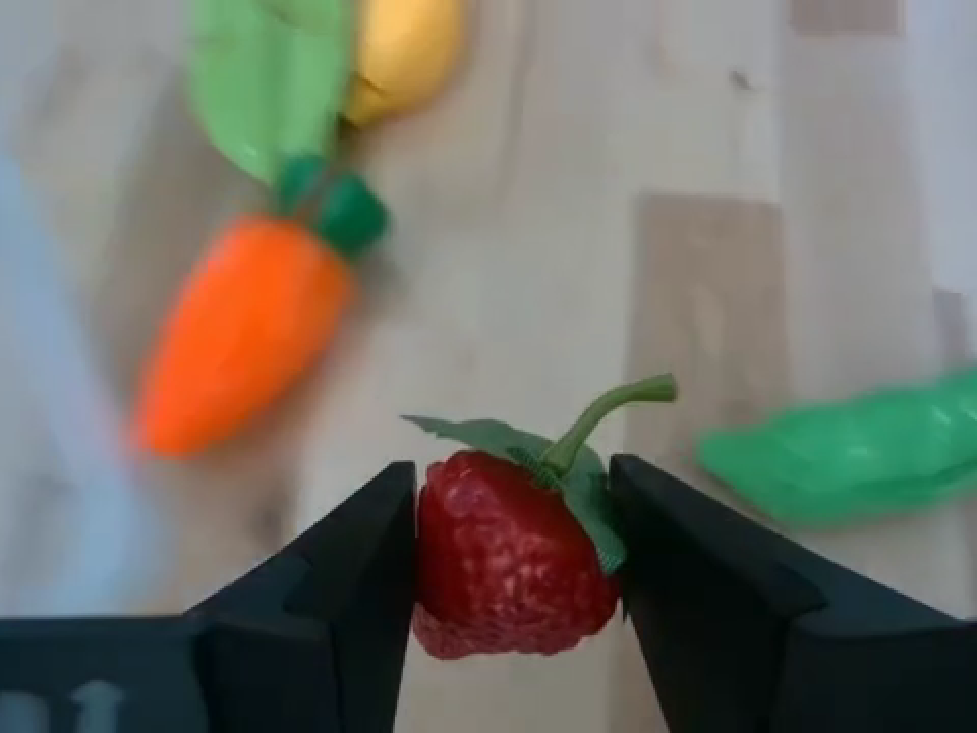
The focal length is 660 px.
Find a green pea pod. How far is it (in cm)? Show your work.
Location: (866, 457)
Opposite edges: (872, 392), (901, 512)
Size in pixels = sqrt((901 - 872)^2 + (512 - 392)^2) = 123 px
Real size ≈ 3.0 cm
Distance from the camera = focal length * real size / size in pixels = 660 * 3.0 / 123 = 16.1 cm
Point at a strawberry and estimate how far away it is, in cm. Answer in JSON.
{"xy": [518, 542], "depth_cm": 9.0}
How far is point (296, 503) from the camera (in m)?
0.18
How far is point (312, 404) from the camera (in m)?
0.19
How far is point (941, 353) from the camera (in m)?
0.19
